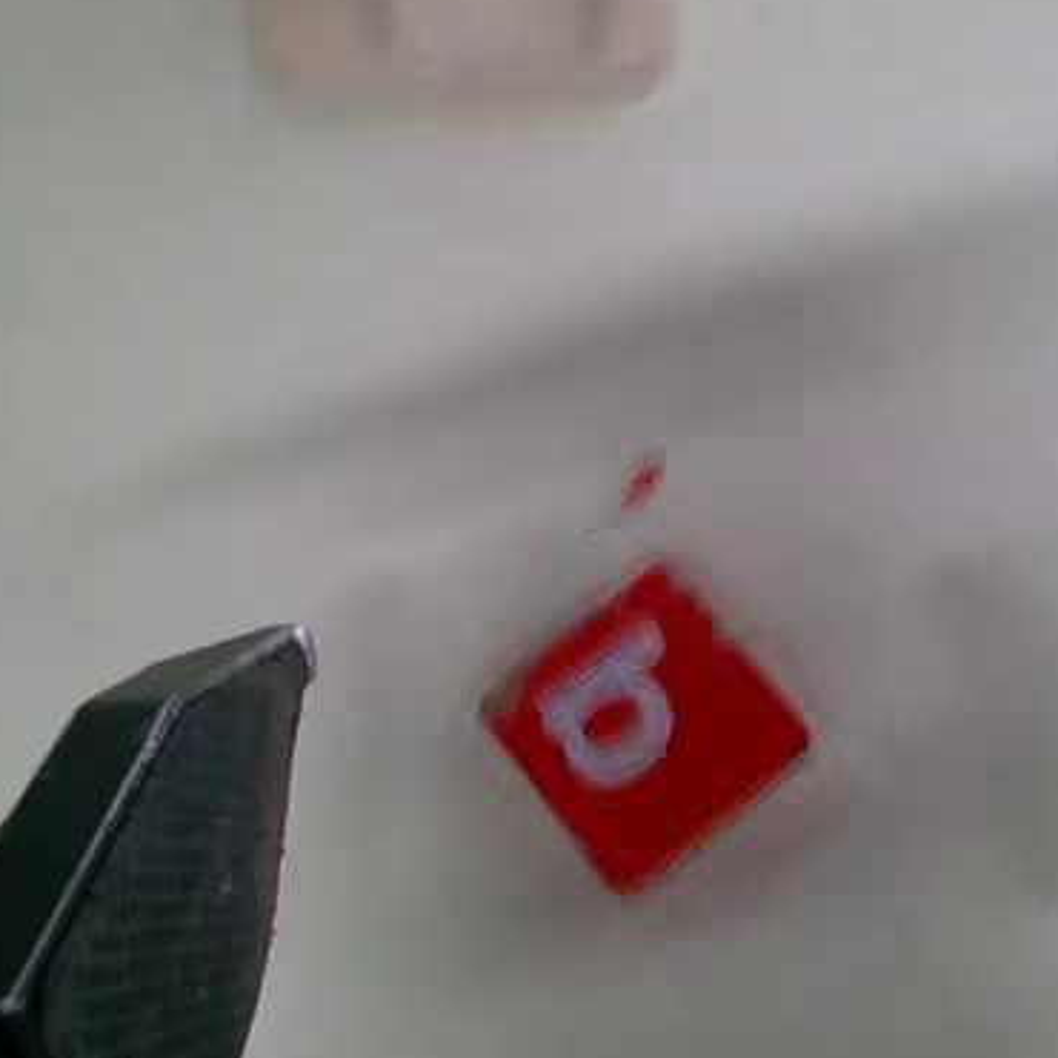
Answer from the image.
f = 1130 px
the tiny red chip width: 0.029 meters
